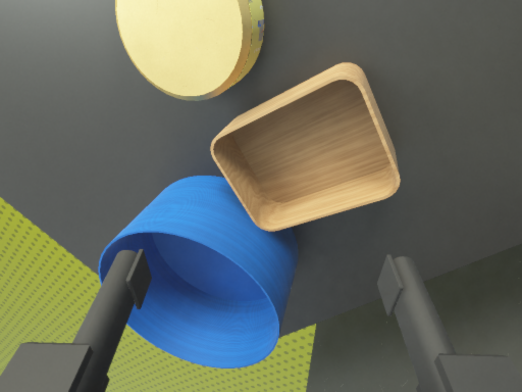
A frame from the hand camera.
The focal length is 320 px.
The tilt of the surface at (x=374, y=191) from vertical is 0 degrees.
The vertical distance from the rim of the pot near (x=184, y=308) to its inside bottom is 73 millimeters.
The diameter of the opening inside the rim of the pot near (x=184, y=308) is 147 millimeters.
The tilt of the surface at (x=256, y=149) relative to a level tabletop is 0 degrees.
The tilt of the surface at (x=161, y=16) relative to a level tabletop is 0 degrees.
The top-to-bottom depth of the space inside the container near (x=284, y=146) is 36 millimeters.
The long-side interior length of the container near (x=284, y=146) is 100 millimeters.
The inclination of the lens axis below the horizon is 54 degrees.
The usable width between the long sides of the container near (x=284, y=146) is 77 millimeters.
